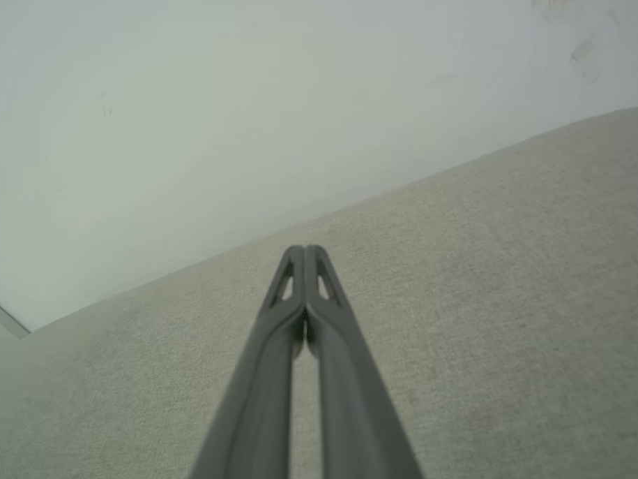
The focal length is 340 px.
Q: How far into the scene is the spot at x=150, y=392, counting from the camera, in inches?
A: roughly 11.8 in
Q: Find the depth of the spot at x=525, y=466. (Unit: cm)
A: roughly 16.1 cm
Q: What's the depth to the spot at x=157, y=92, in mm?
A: roughly 568 mm
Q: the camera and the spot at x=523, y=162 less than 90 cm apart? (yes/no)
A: yes
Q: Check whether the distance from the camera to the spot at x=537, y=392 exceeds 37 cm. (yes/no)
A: no
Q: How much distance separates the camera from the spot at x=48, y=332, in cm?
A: roughly 56.5 cm
